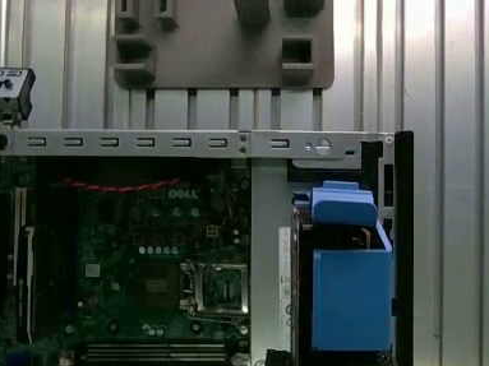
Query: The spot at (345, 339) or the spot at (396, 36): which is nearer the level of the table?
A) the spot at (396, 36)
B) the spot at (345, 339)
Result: A
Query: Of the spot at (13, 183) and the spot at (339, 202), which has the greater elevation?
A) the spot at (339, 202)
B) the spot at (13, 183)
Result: A
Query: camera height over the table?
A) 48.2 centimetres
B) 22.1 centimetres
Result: A
